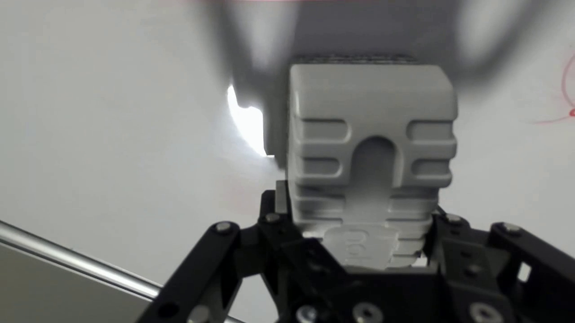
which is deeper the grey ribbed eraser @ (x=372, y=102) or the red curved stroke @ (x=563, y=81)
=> red curved stroke
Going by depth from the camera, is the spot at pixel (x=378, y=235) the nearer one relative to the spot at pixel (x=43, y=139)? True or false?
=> true
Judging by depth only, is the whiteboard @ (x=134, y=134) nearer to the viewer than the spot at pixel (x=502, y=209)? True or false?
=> true
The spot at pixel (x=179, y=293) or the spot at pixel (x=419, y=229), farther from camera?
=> spot at pixel (x=419, y=229)
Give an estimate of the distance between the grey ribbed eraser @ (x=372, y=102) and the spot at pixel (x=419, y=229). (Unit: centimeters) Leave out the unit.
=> 5.8
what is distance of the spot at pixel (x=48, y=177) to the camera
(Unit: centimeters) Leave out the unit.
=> 19.6
